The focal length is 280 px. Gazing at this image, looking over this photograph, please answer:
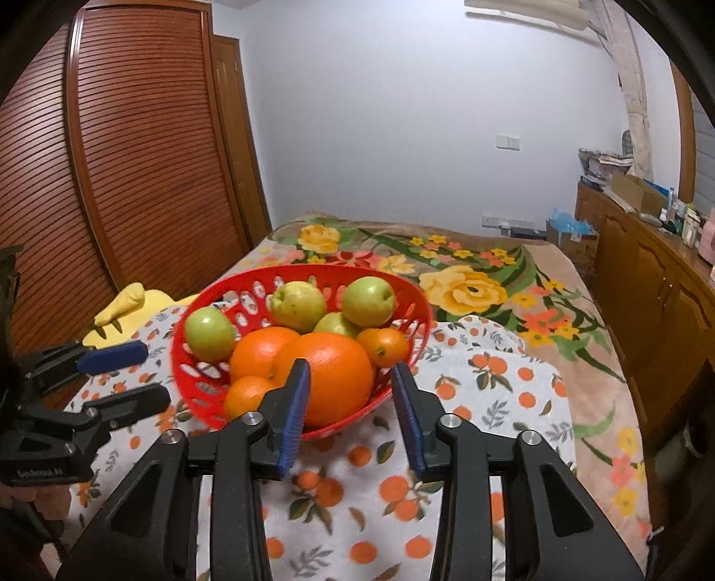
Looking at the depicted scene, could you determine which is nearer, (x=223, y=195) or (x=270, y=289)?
(x=270, y=289)

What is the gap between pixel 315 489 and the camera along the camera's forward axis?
7.59 inches

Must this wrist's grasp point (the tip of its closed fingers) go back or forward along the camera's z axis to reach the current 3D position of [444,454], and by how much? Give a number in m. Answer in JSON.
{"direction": "back", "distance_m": 0.061}

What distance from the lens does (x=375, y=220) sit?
215.1cm

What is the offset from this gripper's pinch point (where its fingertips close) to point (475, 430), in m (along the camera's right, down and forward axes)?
(0.037, 0.005, -0.058)

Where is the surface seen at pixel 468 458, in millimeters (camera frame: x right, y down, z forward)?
(32, 44, 60)

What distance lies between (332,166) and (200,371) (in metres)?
2.062

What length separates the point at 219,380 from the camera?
252mm

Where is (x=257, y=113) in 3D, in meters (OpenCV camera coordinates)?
(-0.785, -1.540, 1.847)

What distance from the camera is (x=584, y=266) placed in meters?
1.222

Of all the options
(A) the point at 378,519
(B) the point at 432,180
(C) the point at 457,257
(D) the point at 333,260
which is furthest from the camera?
(B) the point at 432,180

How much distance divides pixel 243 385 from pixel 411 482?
0.157 m

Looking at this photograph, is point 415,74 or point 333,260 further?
point 415,74

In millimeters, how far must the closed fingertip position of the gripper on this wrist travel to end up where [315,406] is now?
76

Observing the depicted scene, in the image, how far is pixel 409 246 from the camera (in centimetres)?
116.5

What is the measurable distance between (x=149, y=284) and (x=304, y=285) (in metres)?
0.873

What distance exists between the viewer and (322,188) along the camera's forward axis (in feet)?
6.972

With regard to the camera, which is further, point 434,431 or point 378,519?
point 378,519

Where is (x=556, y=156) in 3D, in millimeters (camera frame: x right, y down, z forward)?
(1446, -986, 1337)

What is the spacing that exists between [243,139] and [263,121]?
247mm

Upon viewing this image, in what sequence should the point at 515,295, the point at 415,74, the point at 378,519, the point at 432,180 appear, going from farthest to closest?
the point at 432,180
the point at 415,74
the point at 515,295
the point at 378,519

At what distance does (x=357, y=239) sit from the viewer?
4.134 ft

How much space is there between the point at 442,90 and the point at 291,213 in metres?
1.626

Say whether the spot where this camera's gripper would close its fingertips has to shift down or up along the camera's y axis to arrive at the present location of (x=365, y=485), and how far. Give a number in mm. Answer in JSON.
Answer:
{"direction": "down", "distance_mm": 122}

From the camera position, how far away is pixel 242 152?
185.7 cm

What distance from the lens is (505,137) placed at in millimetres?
1432

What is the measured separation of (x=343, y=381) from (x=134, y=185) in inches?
40.01
